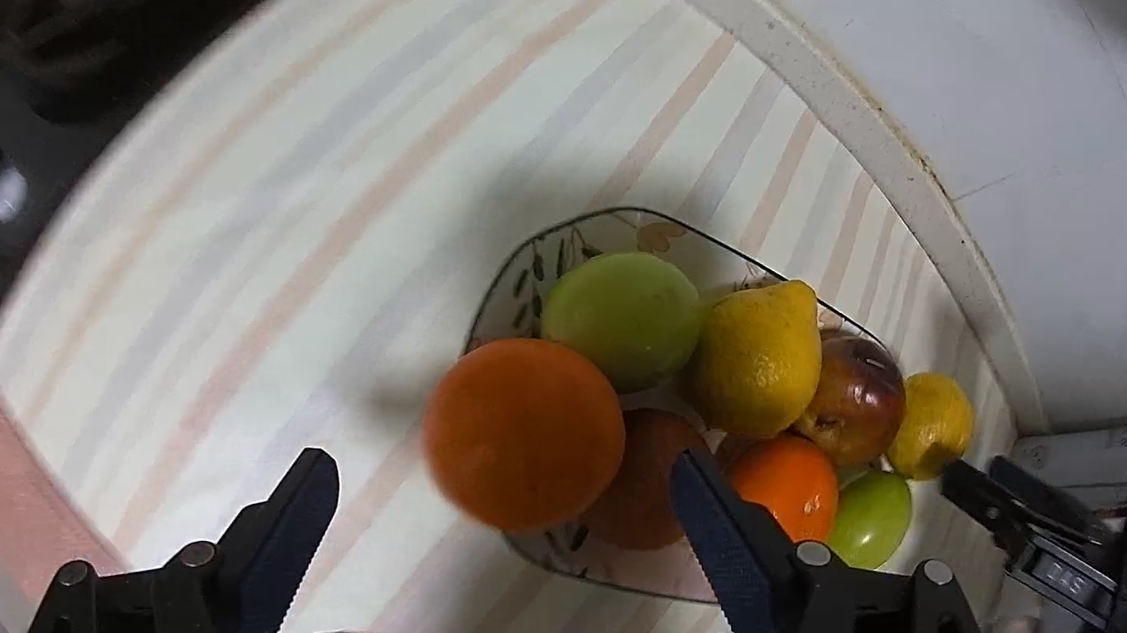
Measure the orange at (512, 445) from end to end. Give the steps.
Actual size ≈ 5.7 cm
Edges: (459, 507), (587, 360)
Size in the image = √((587 - 459)² + (507 - 360)²) = 195 px
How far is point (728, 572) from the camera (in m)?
0.080
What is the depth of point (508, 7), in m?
0.242
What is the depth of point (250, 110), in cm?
20.7
